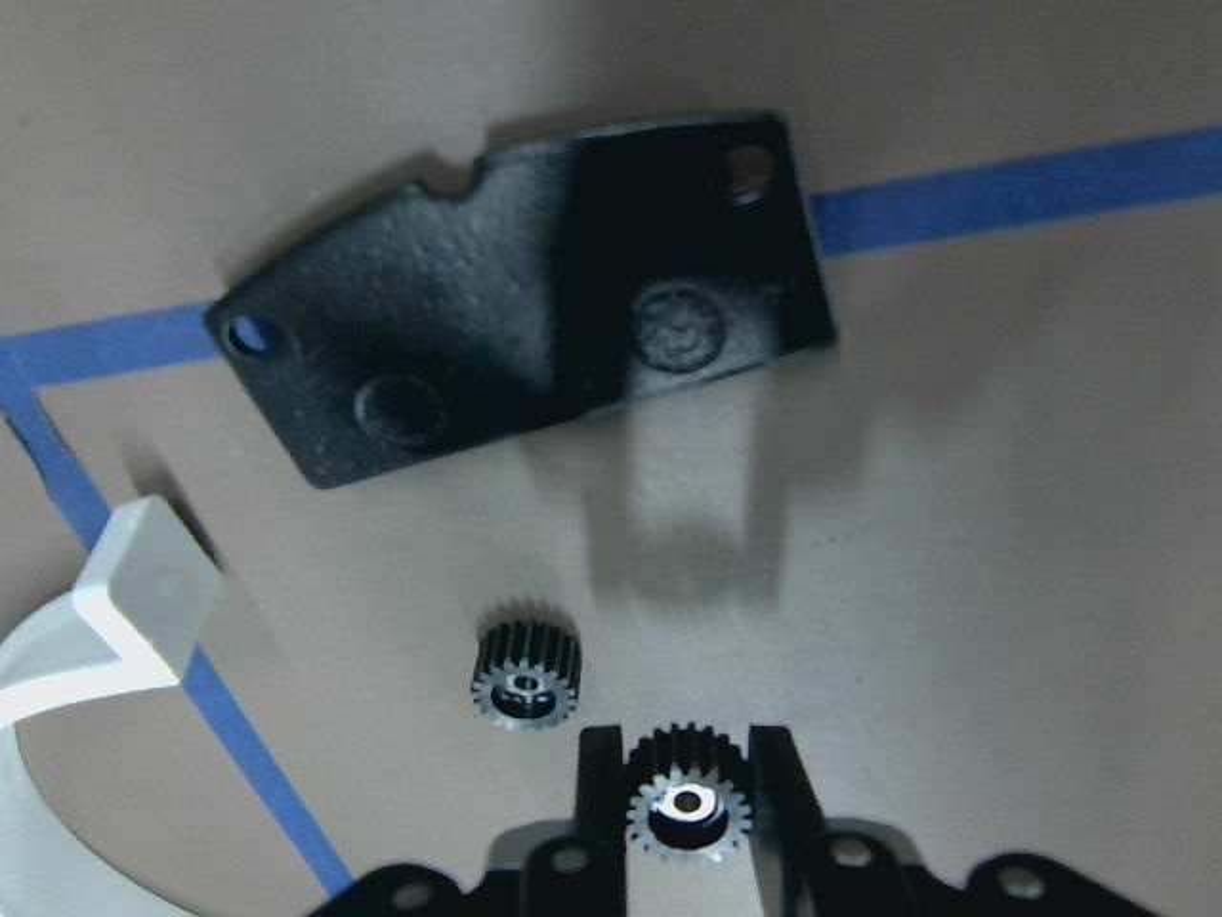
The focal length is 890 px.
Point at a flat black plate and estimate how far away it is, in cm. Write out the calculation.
Location: (535, 297)
Edge pixels: (235, 370), (806, 208)
Size in pixels = sqrt((806 - 235)**2 + (370 - 208)**2) = 594 px
True size ~ 8.7 cm
Distance from the camera = focal length * true size / size in pixels = 890 * 8.7 / 594 = 13.0 cm
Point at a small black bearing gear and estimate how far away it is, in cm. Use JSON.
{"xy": [682, 803], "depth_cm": 12.9}
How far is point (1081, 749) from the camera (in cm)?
19.4
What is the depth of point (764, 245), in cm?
12.1
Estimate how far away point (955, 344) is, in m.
0.14
